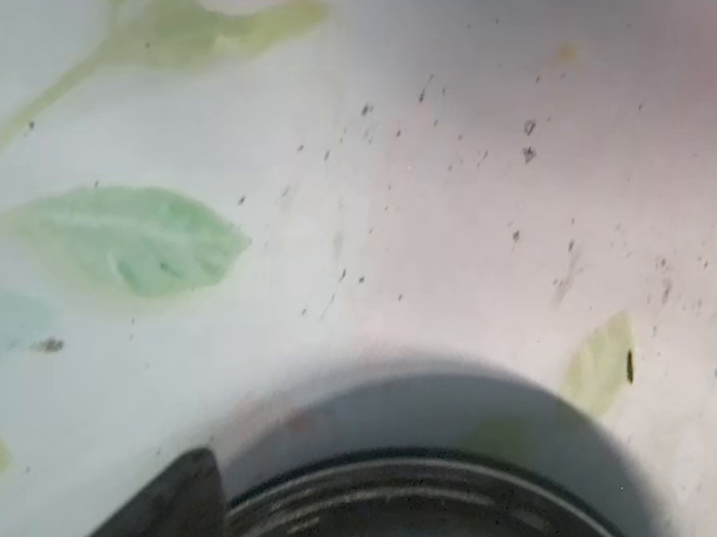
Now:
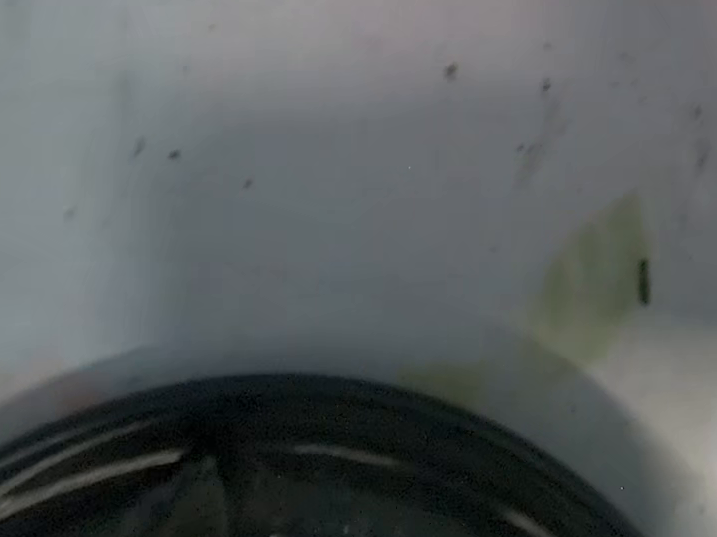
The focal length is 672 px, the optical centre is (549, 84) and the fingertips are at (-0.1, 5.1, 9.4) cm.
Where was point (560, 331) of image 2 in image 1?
[578, 396]
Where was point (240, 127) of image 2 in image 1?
[398, 265]
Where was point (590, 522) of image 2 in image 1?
[595, 524]
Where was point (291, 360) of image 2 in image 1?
[419, 408]
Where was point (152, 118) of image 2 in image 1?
[351, 259]
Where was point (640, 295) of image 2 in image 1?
[627, 376]
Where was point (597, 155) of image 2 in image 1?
[601, 287]
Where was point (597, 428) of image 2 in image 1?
[598, 463]
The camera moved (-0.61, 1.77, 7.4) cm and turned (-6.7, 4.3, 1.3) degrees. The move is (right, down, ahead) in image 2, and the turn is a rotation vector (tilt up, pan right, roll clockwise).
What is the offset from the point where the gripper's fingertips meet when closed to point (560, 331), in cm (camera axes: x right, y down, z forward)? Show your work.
Same point in image 1: (578, 396)
Lens distortion: small
With the camera's turn undone = (578, 396) rotated by (6.7, -4.3, -1.3) degrees = (533, 305)
Parallax in x = 533 − 560 = -27 px
Pixels from centre = 533 − 549 = -16 px
Depth = (focal length × move right − pixels from centre × move ahead) ÷ parallax = (672 × (-0.61) − (-16) × 7.4) ÷ (-27) = (-409.92 − (-118.4)) ÷ (-27) = -291.52 ÷ (-27) = 10.8 cm
Right of the camera ≈ 0.2 cm
Down from the camera ≈ 3.7 cm
From the fingertips = (right, down, depth) − fingertips = (0.2, 3.7, 10.8) − (-0.1, 5.1, 9.4) = (0.3, -1.4, 1.4) cm
Between the fingers? no
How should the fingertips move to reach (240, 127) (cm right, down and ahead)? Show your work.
Same point in image 1: (398, 265)
Lens distortion: small
With the camera's turn undone = (398, 265) rotated by (6.7, -4.3, -1.3) degrees = (352, 189)
Parallax in x = 352 − 240 = 112 px
Pixels from centre = 352 − 549 = -197 px
Depth = (focal length × move right − pixels from centre × move ahead) ÷ parallax = (672 × (-0.61) − (-197) × 7.4) ÷ 112 = (-409.92 − (-1457.8)) ÷ 112 = 1047.88 ÷ 112 = 9.4 cm
Right of the camera = (x − centre x) × depth ÷ focal length = (240 − 549) × 9.4 ÷ 672 = -4.3 cm
Down from the camera = (y − centre y) × depth ÷ focal length = (127 − 84) × 9.4 ÷ 672 = 0.6 cm
From the fingertips = (right, down, depth) − fingertips = (-4.3, 0.6, 9.4) − (-0.1, 5.1, 9.4) = (-4.2, -4.5, 0.0) cm
Between the fingers? no
